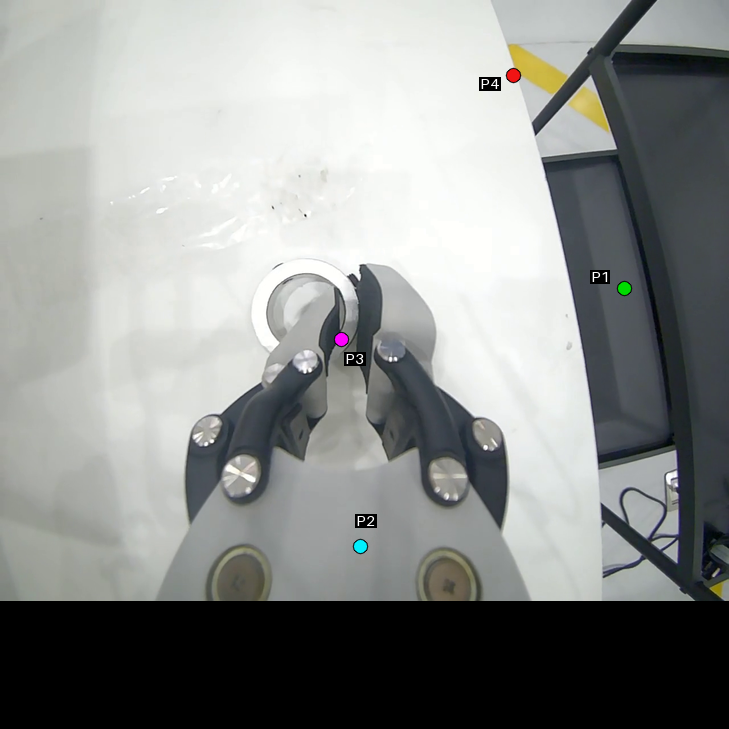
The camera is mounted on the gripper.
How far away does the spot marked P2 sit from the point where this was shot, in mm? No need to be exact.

49 mm.

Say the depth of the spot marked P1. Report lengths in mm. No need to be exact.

657 mm.

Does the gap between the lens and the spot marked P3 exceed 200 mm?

No.

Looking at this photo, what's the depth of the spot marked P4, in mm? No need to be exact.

139 mm.

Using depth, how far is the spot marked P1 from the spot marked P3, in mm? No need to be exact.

882 mm.

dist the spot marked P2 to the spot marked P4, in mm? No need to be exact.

208 mm.

